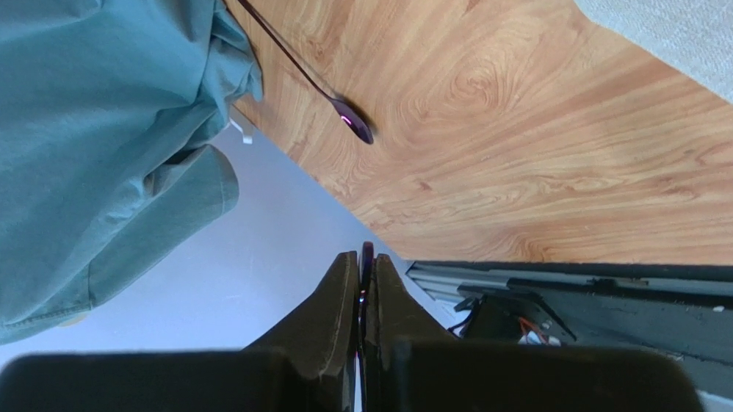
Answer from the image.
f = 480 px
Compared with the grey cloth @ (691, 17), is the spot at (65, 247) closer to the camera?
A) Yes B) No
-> B
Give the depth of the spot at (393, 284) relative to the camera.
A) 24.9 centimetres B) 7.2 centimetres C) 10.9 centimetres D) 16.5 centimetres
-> C
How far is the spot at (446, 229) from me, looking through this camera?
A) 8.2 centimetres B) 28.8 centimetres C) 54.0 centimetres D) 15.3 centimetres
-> C
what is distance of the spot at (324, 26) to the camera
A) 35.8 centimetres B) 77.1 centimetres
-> A
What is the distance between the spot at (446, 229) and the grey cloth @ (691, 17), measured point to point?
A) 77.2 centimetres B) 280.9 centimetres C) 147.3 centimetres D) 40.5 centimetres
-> D
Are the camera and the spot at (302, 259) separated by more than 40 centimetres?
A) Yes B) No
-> A
